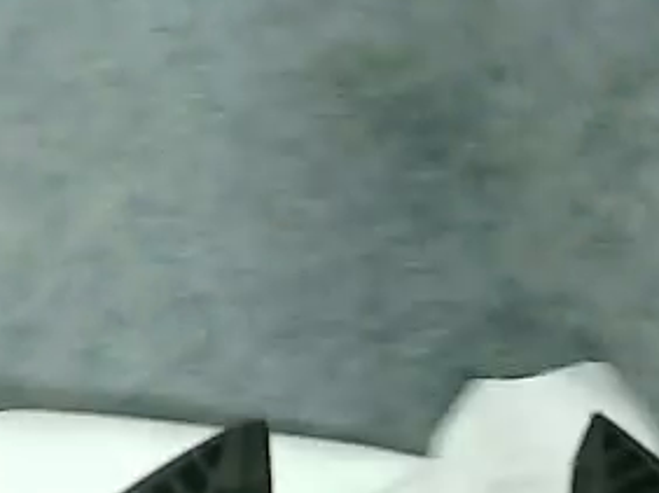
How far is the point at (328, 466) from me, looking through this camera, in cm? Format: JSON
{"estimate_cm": 32.3}

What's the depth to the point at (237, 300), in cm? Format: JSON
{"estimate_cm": 34.4}

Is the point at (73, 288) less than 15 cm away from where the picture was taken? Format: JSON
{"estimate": false}

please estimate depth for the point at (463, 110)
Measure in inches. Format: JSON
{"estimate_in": 13.8}

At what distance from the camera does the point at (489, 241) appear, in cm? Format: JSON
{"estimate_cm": 33.6}

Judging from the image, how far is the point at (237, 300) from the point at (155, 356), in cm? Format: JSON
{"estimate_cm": 3.2}

